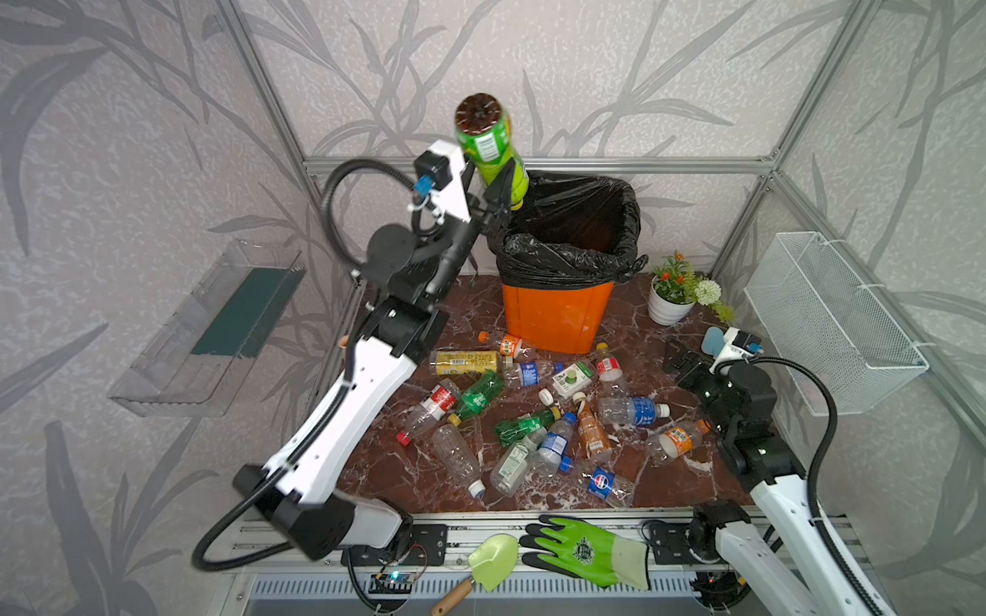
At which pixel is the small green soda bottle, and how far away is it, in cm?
(507, 432), 83.7 cm
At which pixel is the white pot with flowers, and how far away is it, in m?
(676, 287), 1.005 m
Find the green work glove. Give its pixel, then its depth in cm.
(577, 548), 73.2 cm
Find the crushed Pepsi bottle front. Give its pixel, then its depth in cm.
(608, 486), 77.1 cm
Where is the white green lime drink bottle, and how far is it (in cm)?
(577, 376), 95.6 cm
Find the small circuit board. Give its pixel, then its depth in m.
(382, 584), 0.733 m
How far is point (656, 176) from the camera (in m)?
1.016
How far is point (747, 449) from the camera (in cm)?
54.2
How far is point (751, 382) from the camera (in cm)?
55.1
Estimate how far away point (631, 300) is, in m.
1.172
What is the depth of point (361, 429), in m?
0.437
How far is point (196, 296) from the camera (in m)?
0.665
